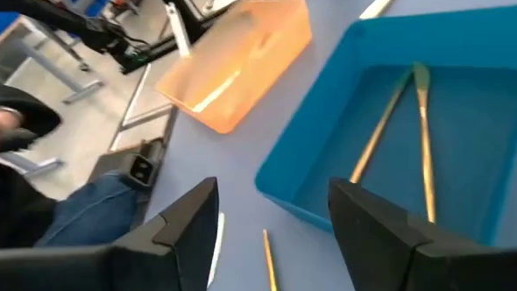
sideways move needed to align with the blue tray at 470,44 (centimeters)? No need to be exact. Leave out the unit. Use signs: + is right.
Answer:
+23
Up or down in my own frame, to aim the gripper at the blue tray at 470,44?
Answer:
up
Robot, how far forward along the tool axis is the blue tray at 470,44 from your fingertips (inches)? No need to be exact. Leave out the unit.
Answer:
9
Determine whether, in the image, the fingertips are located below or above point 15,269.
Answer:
above
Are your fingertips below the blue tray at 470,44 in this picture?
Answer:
yes
